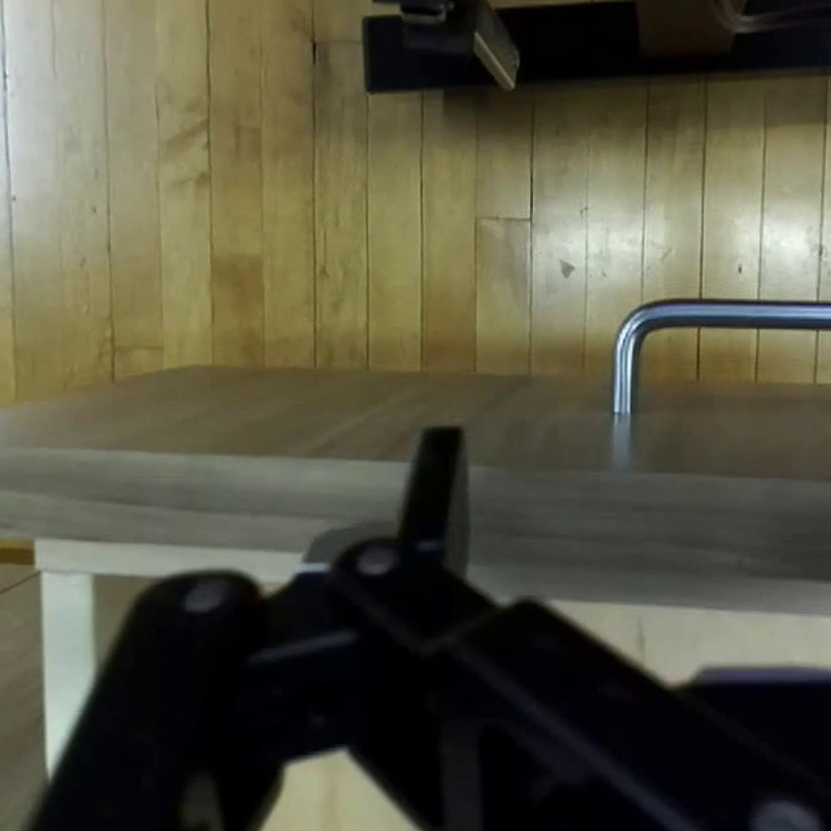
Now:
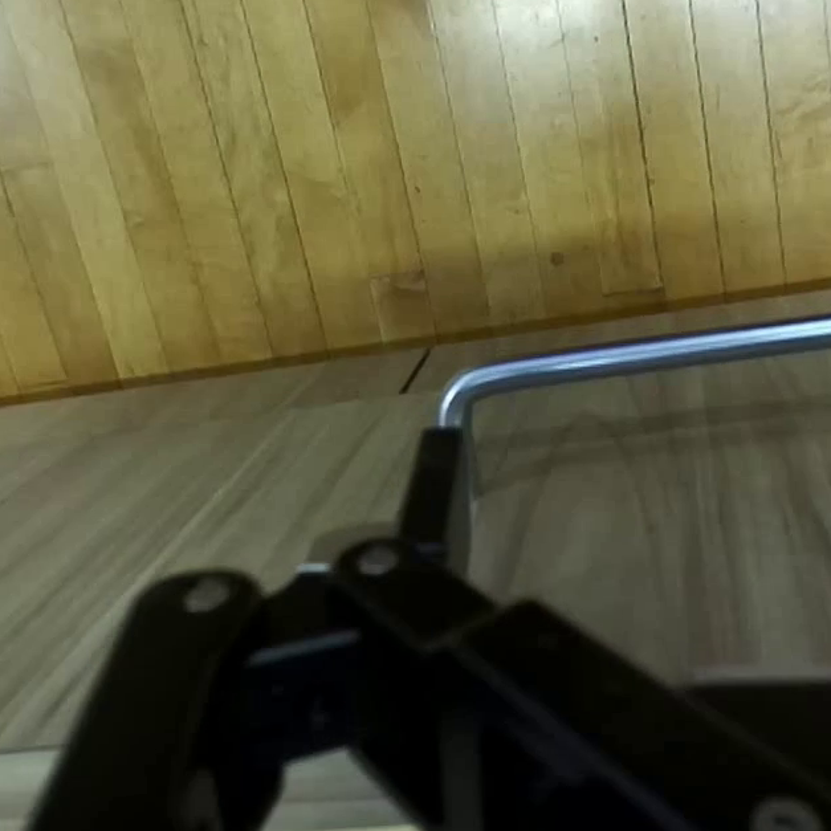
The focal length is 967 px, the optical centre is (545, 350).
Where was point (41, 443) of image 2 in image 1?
hidden
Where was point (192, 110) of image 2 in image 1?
[300, 327]
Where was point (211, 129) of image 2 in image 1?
[313, 346]
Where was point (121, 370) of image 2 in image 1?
hidden
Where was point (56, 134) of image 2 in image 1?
[173, 324]
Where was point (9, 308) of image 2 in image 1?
hidden
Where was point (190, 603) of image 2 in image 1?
on the gripper
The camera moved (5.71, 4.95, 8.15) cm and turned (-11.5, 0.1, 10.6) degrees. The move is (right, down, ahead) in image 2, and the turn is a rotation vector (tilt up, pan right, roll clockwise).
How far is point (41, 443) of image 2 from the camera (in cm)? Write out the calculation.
Match in image 1: hidden, so can't triangulate
Depth ≈ 80.8 cm
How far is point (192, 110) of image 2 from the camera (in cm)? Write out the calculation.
Match in image 1: (300, 327)
Lens distortion: small
Corrected for the turn = (300, 327) rotated by (11.5, -0.1, -10.6) degrees = (275, 178)
Disparity in x = 275 - 192 = 83 px
Pixels from centre = 275 - 545 = -270 px
Depth = (focal length * move right - pixels from centre * move ahead) / disparity = (967 * 5.71 - (-270) * 8.15) / 83 = (5521.57 - (-2200.5)) / 83 = 7722.07 / 83 = 93.0 cm
